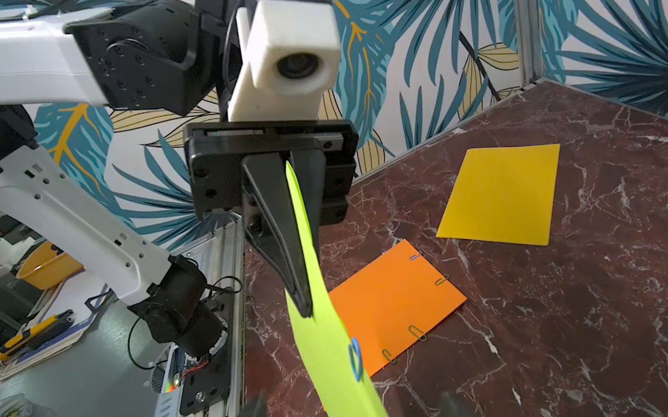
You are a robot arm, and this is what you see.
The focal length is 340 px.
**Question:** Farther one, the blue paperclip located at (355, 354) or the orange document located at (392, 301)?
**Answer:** orange document

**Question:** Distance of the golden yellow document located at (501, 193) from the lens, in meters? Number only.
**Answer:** 0.519

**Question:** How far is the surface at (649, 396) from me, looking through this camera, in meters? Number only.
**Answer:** 0.277

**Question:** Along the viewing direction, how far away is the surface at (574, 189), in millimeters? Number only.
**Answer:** 467

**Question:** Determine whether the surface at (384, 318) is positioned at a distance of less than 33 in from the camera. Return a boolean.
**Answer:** True

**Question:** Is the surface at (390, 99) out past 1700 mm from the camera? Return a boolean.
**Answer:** False

